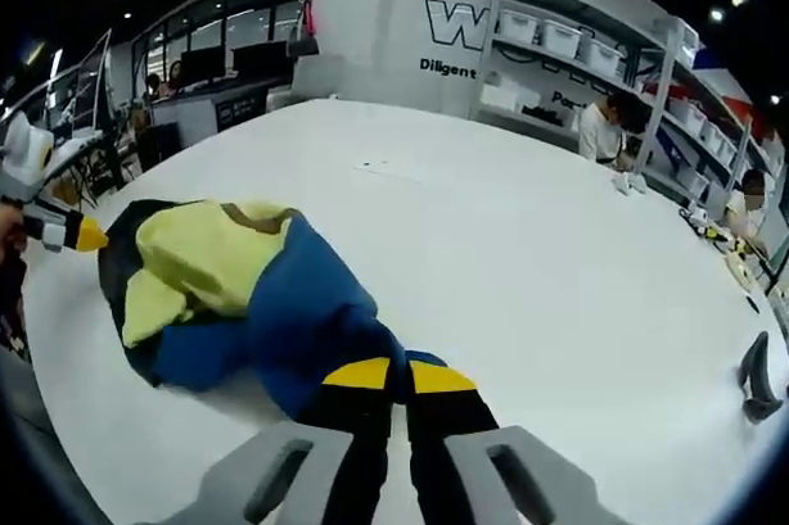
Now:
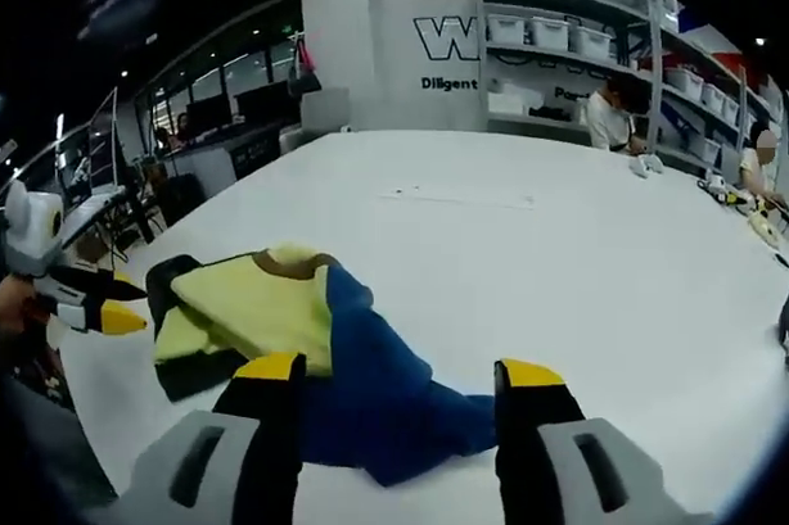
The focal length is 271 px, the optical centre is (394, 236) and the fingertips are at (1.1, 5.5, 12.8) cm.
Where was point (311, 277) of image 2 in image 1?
[276, 232]
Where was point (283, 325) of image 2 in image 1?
[238, 271]
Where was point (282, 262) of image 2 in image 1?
[249, 215]
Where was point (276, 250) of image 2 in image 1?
[246, 205]
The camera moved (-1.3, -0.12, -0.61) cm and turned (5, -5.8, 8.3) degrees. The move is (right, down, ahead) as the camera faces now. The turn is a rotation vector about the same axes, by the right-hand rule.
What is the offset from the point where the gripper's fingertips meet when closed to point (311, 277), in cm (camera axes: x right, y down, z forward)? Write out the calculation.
In image 1: (276, 232)
Lens distortion: too large to triangulate
Depth by eye ≈ 23.8 cm
Right of the camera ≈ -7.6 cm
Down from the camera ≈ 3.8 cm
From the fingertips = (right, down, depth) − fingertips = (-7.6, 3.8, 23.8) − (1.1, 5.5, 12.8) = (-8.7, -1.7, 11.0) cm
Is that point where the fingertips would close? no
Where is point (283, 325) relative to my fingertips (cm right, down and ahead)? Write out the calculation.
In image 1: (238, 271)
Lens distortion: too large to triangulate
Depth by eye ≈ 19.8 cm
Right of the camera ≈ -9.0 cm
Down from the camera ≈ 7.2 cm
From the fingertips = (right, down, depth) − fingertips = (-9.0, 7.2, 19.8) − (1.1, 5.5, 12.8) = (-10.1, 1.7, 7.0) cm
Is that point where the fingertips would close? no
